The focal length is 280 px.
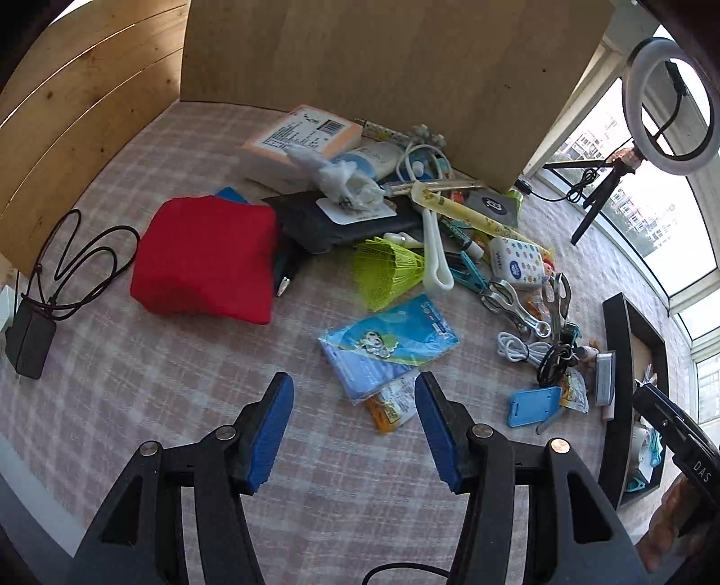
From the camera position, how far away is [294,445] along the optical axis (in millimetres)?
170

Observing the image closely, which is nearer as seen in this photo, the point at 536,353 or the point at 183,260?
the point at 183,260

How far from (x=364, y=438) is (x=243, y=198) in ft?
0.757

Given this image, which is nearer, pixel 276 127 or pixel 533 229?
pixel 276 127

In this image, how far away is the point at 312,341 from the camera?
0.659 ft

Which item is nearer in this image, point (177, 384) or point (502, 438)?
point (502, 438)

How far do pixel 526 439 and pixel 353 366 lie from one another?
7.51 inches

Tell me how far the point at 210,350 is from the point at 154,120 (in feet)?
1.172

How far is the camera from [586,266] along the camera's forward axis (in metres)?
0.345

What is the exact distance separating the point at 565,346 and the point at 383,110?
334 mm

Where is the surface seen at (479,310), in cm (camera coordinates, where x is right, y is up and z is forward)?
(11.9, -0.5, 24.7)

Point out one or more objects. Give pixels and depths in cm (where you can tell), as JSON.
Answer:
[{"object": "lime-green shuttlecock", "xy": [389, 272], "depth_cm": 20.9}, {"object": "blue flat packet", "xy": [389, 344], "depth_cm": 20.3}, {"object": "black power adapter", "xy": [29, 338]}, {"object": "red pouch", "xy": [207, 257], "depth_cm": 16.0}, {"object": "whole ring light", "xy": [671, 99]}]

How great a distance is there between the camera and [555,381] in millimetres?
224

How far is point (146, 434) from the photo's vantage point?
0.142 metres

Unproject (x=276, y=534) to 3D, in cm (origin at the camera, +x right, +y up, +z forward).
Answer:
(-5.5, -16.1, 13.9)

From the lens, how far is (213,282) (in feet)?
0.509

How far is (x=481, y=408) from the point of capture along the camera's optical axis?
8.29 inches

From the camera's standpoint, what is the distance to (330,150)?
217 mm
